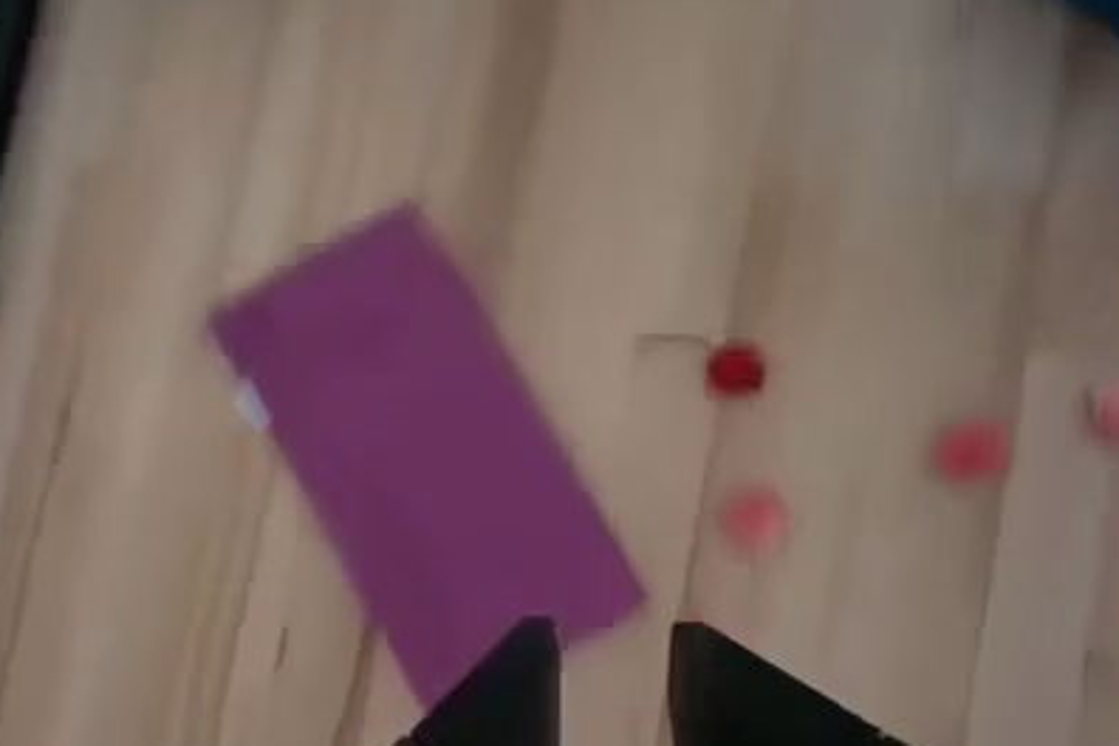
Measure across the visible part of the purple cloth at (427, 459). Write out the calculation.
Actual span ≈ 11.6 cm
Opposite edges: (322, 519), (533, 399)
Span in pixels = √((533 − 322)² + (519 − 399)²) = 243 px
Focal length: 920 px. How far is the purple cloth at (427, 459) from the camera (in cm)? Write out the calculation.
Distance from the camera = focal length × actual span ÷ span in pixels = 920 × 11.6 ÷ 243 = 43.9 cm
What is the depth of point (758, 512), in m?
0.434
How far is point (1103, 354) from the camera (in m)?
0.434
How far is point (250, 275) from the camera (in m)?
0.465
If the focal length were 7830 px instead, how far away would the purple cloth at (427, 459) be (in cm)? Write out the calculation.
Distance from the camera = focal length × actual span ÷ span in pixels = 7830 × 11.6 ÷ 243 = 373.8 cm
